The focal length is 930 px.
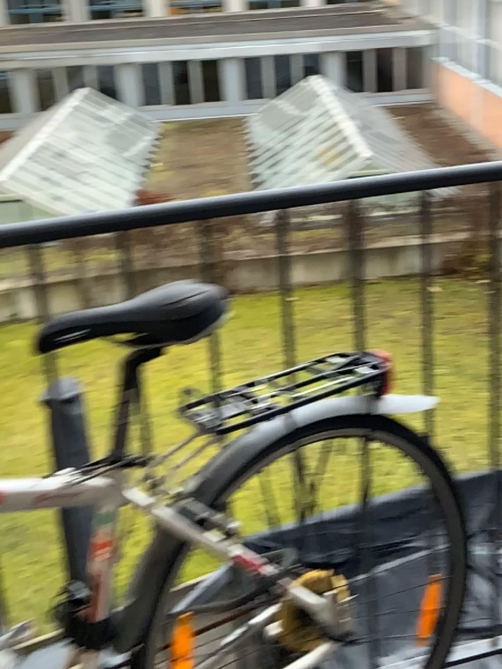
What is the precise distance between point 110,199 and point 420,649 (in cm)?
107

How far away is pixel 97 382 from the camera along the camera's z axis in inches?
52.2

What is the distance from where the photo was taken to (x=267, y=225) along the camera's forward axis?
1484 mm

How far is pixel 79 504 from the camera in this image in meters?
1.34

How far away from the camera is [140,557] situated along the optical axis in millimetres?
1385

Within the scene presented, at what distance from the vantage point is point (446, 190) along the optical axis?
5.04 ft

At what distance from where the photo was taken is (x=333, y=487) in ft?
5.45

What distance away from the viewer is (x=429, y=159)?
1.66m

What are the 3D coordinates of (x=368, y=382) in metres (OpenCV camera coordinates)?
(0.20, 0.08, 1.55)

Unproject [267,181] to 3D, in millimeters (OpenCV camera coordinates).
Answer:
(26, -247, 1490)

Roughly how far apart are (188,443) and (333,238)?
15.9 inches

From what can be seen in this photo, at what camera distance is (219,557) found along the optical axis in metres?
1.51

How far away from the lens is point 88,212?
137 cm

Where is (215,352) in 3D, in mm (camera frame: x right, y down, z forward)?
(-56, 27, 1488)
